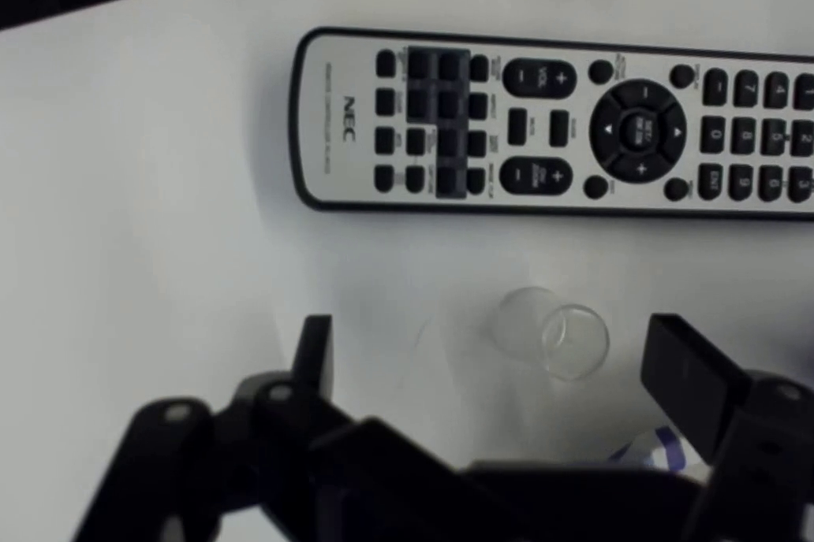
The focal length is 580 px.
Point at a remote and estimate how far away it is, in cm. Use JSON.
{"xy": [447, 124], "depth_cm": 17.0}
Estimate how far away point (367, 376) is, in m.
0.190
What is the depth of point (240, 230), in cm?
18.3
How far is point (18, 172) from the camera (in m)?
0.174
